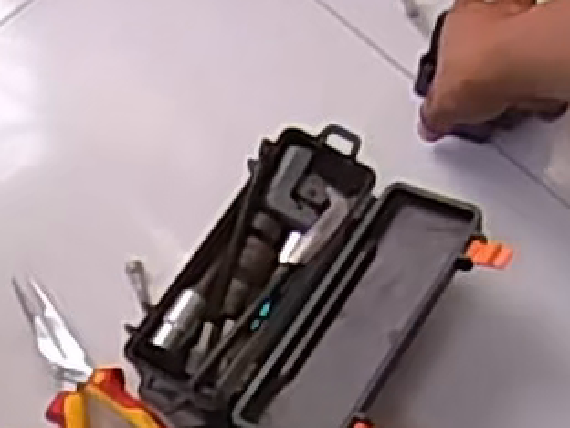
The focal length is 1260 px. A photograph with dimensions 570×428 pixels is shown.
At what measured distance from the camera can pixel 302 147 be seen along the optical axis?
0.756 meters

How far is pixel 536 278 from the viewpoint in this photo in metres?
0.766

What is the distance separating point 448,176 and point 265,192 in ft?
0.425

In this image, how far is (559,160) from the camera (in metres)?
0.806

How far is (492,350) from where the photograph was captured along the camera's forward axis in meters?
0.730

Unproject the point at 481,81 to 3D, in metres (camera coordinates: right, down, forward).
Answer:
(0.105, -0.070, 0.675)

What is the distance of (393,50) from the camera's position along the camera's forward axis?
2.800ft

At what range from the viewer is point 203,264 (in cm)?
73.3

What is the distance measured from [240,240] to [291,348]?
0.072 meters

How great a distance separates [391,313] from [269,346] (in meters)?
0.075

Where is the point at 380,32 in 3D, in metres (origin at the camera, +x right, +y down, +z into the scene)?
(0.064, -0.121, 0.851)

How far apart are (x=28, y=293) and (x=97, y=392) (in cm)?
9.0

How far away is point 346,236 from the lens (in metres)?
0.740

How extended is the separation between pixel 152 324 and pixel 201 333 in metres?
0.029

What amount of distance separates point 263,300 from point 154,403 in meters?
0.086

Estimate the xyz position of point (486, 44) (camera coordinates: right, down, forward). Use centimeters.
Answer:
(10.8, -8.9, 67.6)

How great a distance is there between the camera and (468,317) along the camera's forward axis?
740 mm

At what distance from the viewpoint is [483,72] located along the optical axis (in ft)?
2.204
